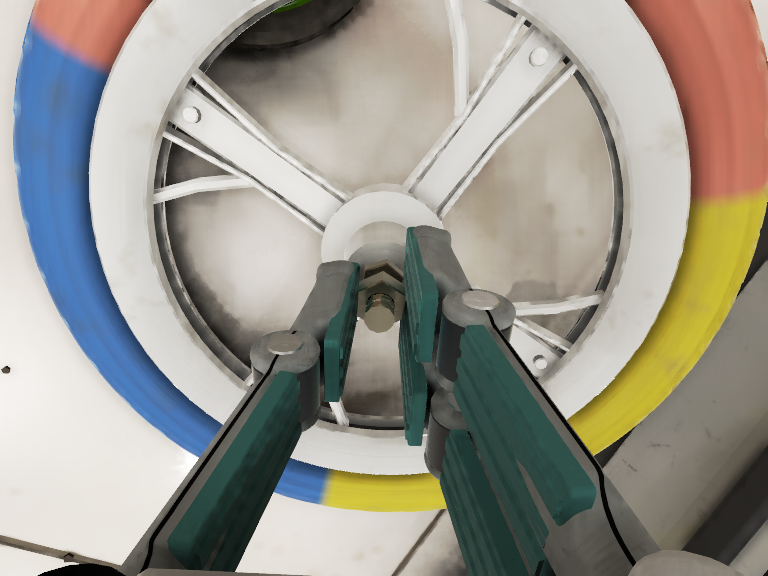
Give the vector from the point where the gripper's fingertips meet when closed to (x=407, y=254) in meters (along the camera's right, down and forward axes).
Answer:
(0.008, -0.018, 0.004)

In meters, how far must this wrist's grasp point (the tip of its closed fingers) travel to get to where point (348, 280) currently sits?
0.014

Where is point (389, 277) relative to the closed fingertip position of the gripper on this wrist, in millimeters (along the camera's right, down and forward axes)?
(3, -11, 8)

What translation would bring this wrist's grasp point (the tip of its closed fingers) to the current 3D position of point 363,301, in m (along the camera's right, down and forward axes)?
(-0.005, -0.003, 0.006)

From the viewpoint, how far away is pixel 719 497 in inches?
8.12

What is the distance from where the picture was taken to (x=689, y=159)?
0.505 feet

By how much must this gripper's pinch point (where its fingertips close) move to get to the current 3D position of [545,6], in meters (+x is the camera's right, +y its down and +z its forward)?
(0.053, -0.098, 0.010)

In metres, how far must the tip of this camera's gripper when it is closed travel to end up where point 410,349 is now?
0.016

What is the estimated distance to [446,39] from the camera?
226 millimetres

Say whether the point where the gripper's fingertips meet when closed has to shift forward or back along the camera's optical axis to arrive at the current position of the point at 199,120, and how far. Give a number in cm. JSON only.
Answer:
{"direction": "forward", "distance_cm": 3.3}

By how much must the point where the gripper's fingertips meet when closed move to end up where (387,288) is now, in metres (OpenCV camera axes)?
(0.002, -0.007, 0.004)

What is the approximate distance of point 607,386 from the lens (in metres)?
0.194

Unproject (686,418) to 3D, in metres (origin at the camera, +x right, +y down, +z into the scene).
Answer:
(0.162, 0.070, 0.235)

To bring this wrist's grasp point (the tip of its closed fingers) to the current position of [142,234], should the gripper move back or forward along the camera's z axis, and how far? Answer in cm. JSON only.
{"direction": "forward", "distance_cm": 4.8}

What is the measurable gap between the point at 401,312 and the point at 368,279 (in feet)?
0.049

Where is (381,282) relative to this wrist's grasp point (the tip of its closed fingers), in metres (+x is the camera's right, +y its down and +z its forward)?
(0.000, -0.009, 0.003)

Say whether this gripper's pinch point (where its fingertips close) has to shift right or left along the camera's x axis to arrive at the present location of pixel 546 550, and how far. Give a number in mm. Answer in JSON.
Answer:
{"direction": "right", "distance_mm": 21}

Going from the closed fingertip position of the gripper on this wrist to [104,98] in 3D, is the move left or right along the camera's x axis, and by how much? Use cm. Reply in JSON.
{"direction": "left", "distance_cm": 9.4}

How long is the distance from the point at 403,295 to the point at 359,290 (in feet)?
0.045
